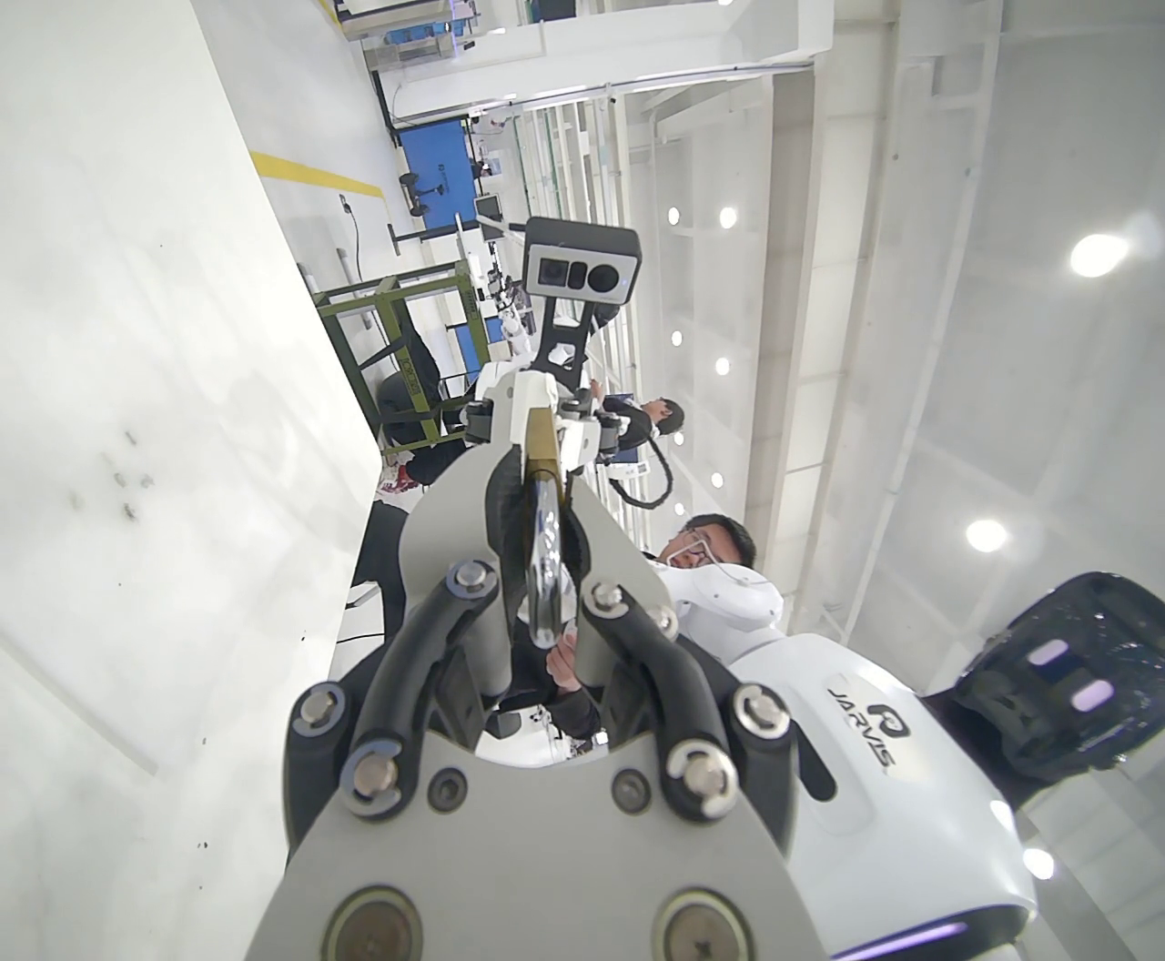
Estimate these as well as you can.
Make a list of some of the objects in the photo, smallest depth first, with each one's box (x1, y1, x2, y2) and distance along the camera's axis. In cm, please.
green metal frame: [313, 260, 490, 452], 154.2 cm
ceiling light: [966, 519, 1008, 552], 282.7 cm

